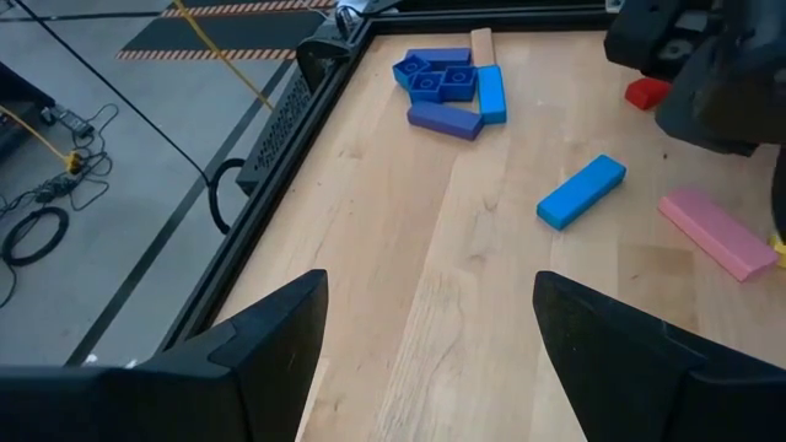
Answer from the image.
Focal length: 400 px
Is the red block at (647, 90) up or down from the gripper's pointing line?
It's up in the gripper's frame.

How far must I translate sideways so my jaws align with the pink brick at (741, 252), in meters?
About 0.219 m to the right.

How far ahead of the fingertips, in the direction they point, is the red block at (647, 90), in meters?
Roughly 0.287 m ahead of the tips.

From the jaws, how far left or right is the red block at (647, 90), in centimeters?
My estimate is 22.0 cm to the right.

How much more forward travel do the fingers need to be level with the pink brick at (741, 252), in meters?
Still 0.144 m.

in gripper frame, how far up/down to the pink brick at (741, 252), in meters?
Move 0.051 m down.

